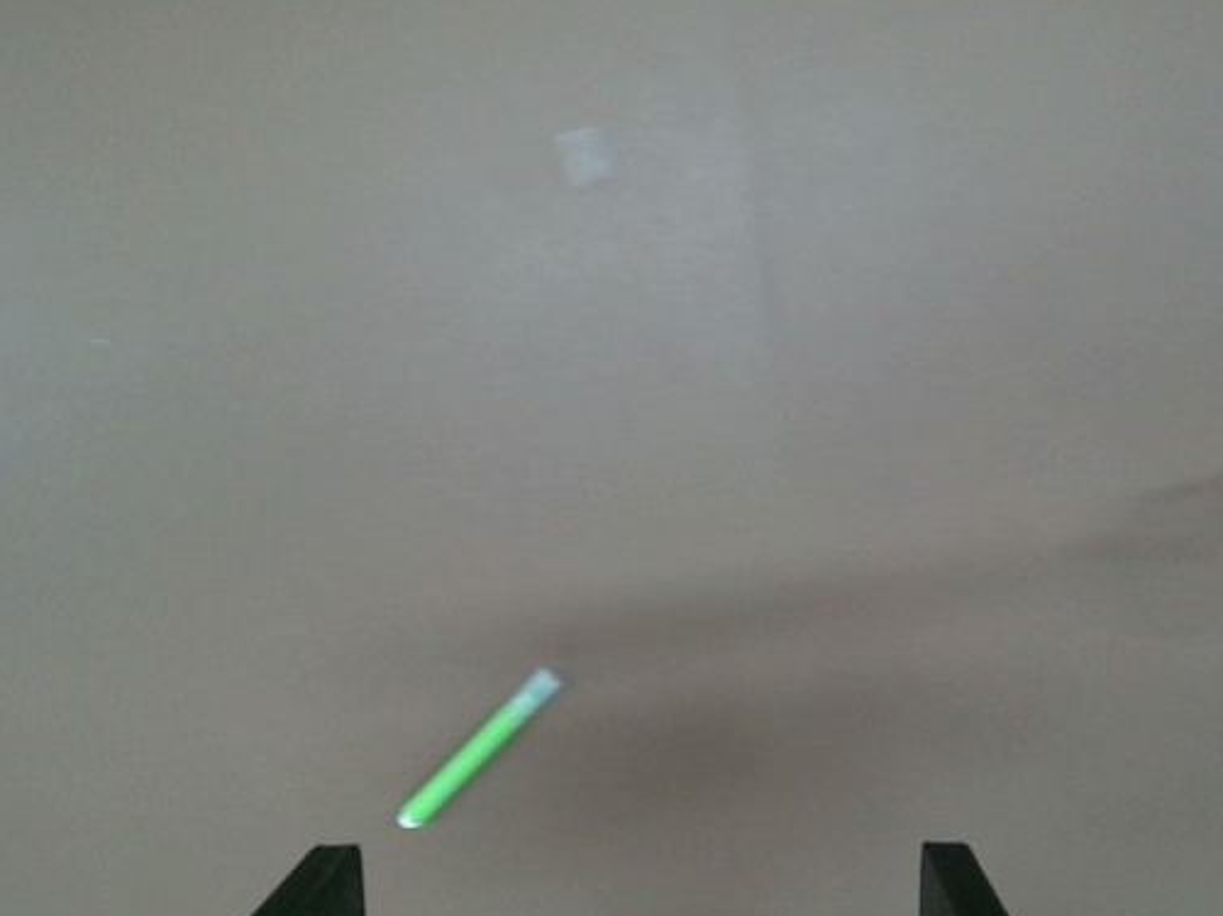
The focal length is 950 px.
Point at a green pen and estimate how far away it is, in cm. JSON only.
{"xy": [540, 687], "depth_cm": 57.9}
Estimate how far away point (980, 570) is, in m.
0.566
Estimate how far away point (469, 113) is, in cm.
52.5
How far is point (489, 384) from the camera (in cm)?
55.1
